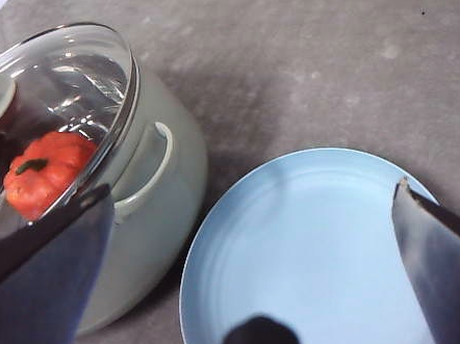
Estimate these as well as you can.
> Quick check: fingertips to the lid, along the approach axis, how far?
a. 150 millimetres b. 686 millimetres c. 320 millimetres d. 1470 millimetres
c.
> Quick check: fingertips to the pumpkin, along the approach axis, how far?
a. 101 millimetres b. 216 millimetres
b.
> Quick check: fingertips to the blue plate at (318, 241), along the approach axis, how far?
a. 181 millimetres b. 340 millimetres
a.
> The blue plate is the target. How far do I shift sideways and vertically to align?
a. right 50 millimetres / up 155 millimetres b. left 50 millimetres / down 155 millimetres c. right 50 millimetres / down 155 millimetres d. left 50 millimetres / up 155 millimetres
c.
> Sideways distance, fingertips to the lid?
a. right 180 millimetres b. left 180 millimetres
b.
> Is the pumpkin right of the gripper or left of it?
a. right b. left
b.
